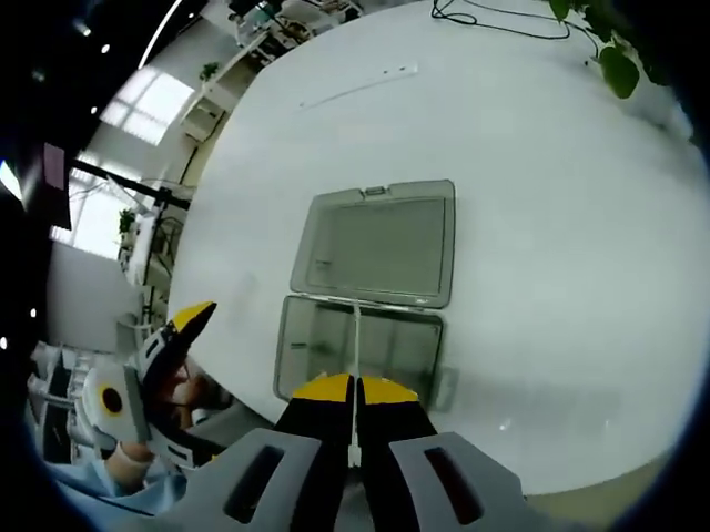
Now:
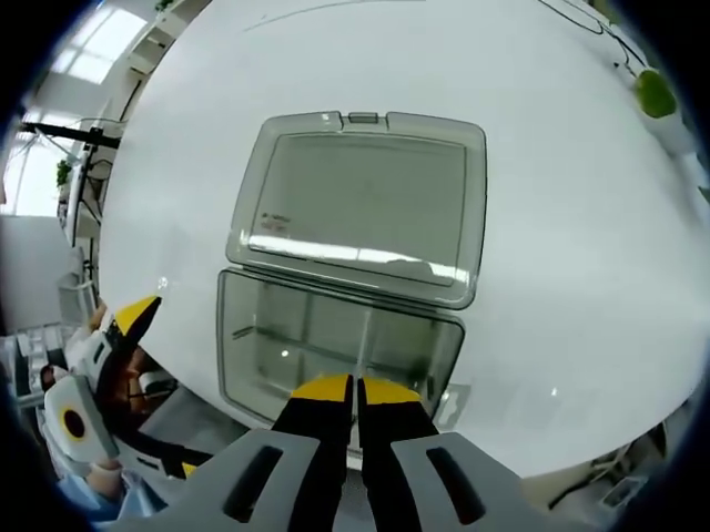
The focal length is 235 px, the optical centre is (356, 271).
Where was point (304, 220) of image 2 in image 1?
[342, 262]
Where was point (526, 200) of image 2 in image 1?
[503, 226]
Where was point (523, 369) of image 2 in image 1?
[522, 369]
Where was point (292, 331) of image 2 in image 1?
[335, 345]
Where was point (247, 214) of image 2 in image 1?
[306, 261]
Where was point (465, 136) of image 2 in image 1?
[442, 190]
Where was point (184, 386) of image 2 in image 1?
[239, 400]
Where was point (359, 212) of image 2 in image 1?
[376, 254]
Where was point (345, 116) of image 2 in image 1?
[364, 191]
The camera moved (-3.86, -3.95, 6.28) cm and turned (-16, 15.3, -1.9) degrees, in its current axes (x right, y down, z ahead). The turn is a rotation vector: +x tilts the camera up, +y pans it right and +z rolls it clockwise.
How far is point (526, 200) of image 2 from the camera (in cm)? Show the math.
In image 1: (503, 226)
Lens distortion: too large to triangulate
Depth ≈ 13.6 cm
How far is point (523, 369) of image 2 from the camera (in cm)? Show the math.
In image 1: (522, 369)
Lens distortion: too large to triangulate
Depth ≈ 14.1 cm
